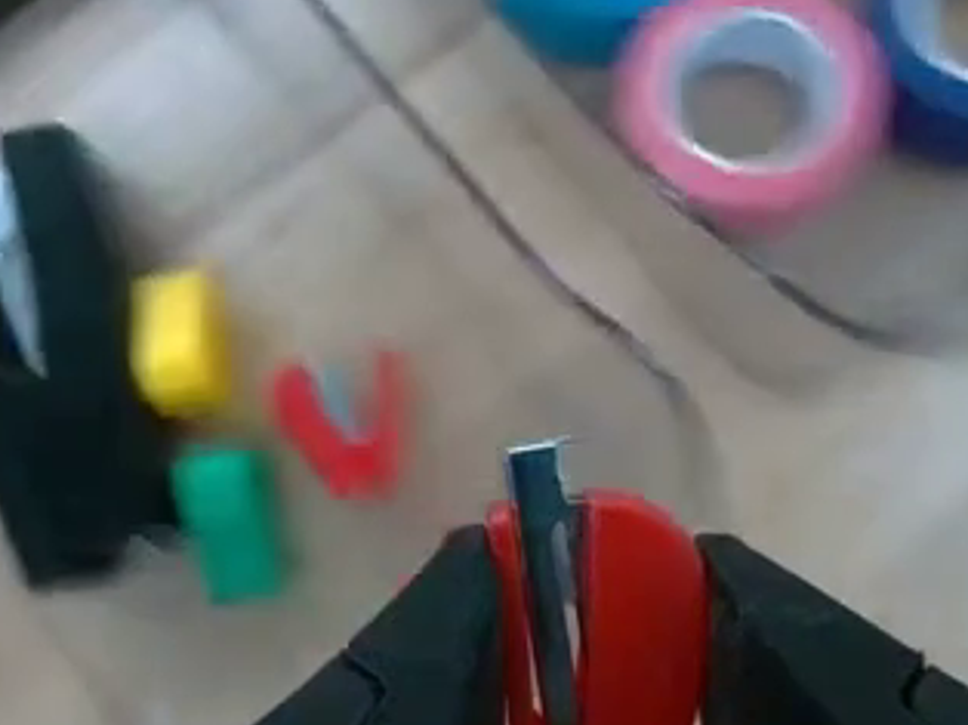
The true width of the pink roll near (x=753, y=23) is 6 centimetres.
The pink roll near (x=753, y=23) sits 25 centimetres from the camera.
